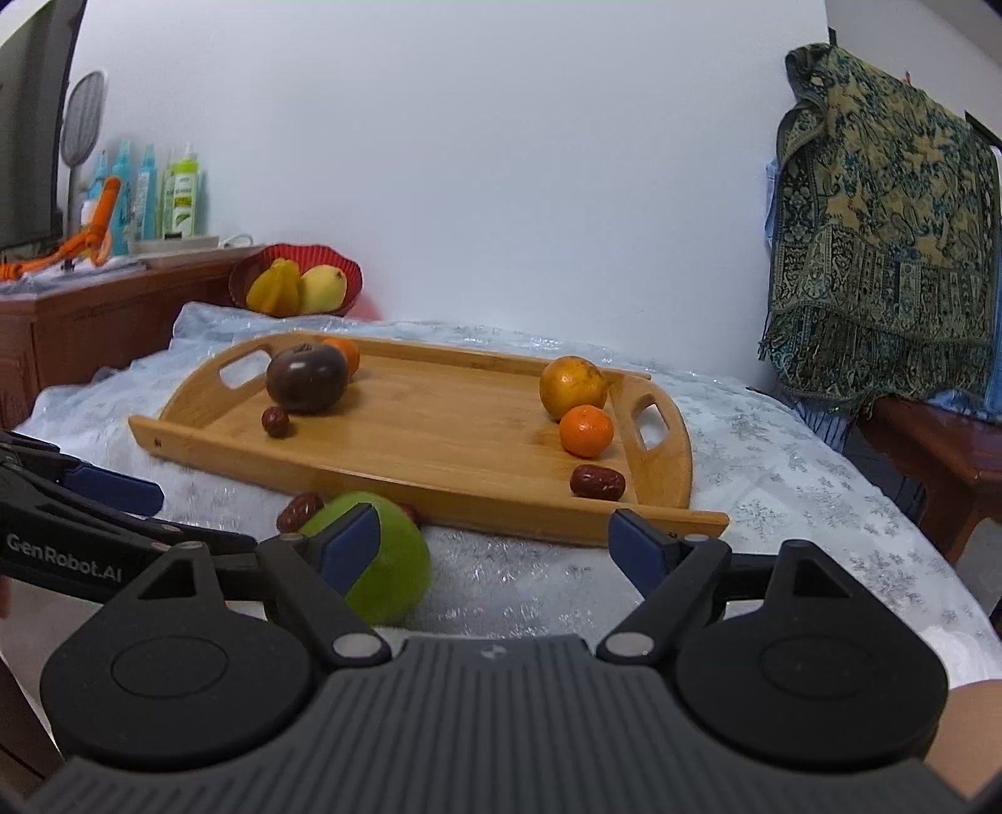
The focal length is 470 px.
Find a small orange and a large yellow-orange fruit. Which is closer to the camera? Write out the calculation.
Small orange: pixel (586, 427), depth ~ 29.8 cm
Large yellow-orange fruit: pixel (568, 382), depth ~ 33.6 cm
Depths: 29.8 < 33.6
Closer to the camera: small orange
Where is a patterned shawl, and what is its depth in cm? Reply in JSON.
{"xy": [847, 207], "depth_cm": 52.6}
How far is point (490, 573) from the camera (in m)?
0.211
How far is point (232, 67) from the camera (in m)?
0.682
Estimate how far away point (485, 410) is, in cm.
36.5
